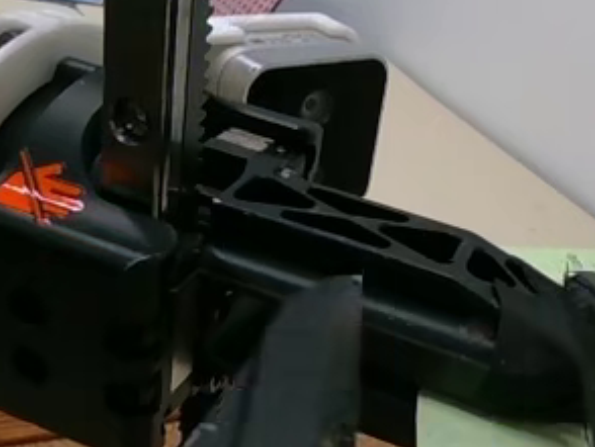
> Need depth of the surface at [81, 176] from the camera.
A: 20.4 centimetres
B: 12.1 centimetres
B: 12.1 centimetres
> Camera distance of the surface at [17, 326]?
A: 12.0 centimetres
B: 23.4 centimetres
A: 12.0 centimetres
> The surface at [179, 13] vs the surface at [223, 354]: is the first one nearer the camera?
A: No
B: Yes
B: Yes
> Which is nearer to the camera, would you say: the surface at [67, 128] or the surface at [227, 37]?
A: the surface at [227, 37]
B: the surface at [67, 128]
B: the surface at [67, 128]
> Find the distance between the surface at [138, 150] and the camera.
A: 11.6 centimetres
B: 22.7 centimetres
A: 11.6 centimetres
